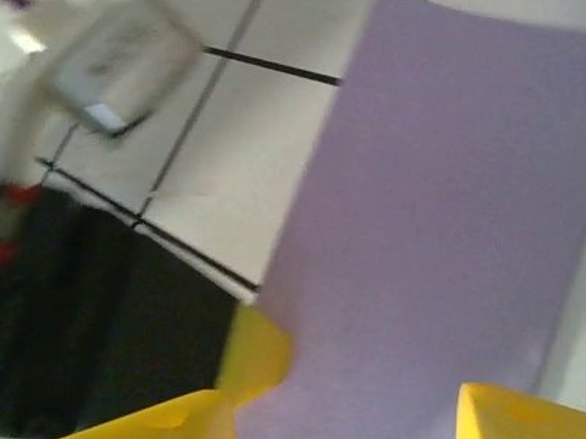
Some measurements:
Has the point at (516, 416) got more than 200 mm of space between it and the camera? (yes/no)
no
How far is the point at (28, 366) from where the picture was taken in mm? Number only.
152
Checking: how far is the point at (16, 423) from my camera right now in mm? Number only.
152
The point at (352, 226): more than 570 mm from the lens or not? (yes/no)
no
How much depth separates the point at (339, 196) from the point at (212, 218) in mm? Number only.
36
What depth would a depth sensor at the camera report for the point at (511, 252) in mm? Number only.
193
